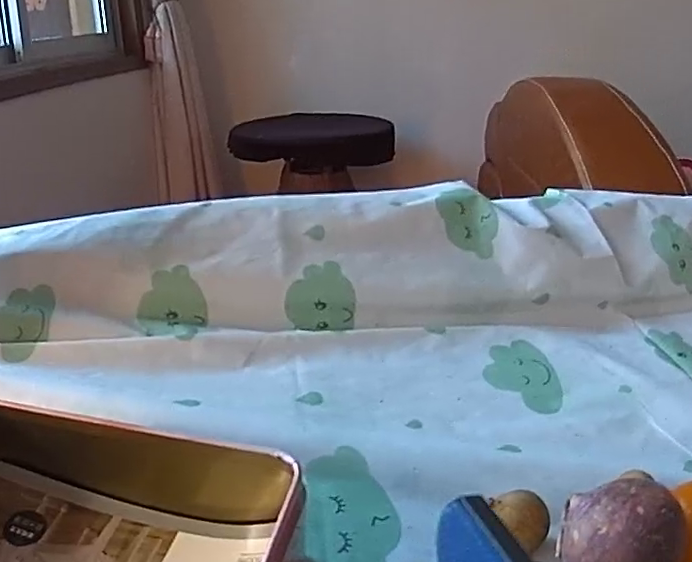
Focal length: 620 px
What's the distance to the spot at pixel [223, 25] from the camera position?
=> Seen from the camera, the spot at pixel [223, 25] lies at a depth of 8 ft.
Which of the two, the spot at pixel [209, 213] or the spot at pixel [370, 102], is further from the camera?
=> Between the spot at pixel [209, 213] and the spot at pixel [370, 102], the more distant from the lens is the spot at pixel [370, 102].
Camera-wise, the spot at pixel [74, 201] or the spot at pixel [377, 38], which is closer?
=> Of the spot at pixel [74, 201] and the spot at pixel [377, 38], the one in front from the camera's view is the spot at pixel [74, 201].
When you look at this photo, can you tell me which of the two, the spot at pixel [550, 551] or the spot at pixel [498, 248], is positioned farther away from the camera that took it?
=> Between the spot at pixel [498, 248] and the spot at pixel [550, 551], the one that lies farther from the camera is the spot at pixel [498, 248].
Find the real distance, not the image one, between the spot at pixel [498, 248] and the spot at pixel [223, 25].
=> The vector from the spot at pixel [498, 248] to the spot at pixel [223, 25] has a length of 8 ft.
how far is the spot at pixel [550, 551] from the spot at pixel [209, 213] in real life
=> The spot at pixel [209, 213] and the spot at pixel [550, 551] sit about 1 ft from each other.
